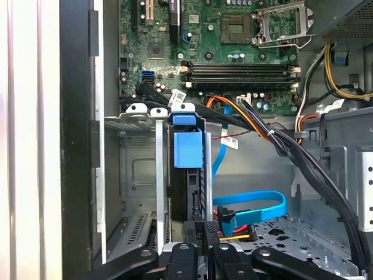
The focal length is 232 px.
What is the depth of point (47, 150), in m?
0.318
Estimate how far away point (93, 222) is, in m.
0.154
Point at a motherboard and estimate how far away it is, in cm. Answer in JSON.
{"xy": [233, 52], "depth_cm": 31.6}
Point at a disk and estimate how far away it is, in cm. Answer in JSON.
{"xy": [188, 175], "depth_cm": 17.5}
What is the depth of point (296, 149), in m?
0.243
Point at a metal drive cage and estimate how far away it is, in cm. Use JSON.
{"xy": [159, 175], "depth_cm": 17.1}
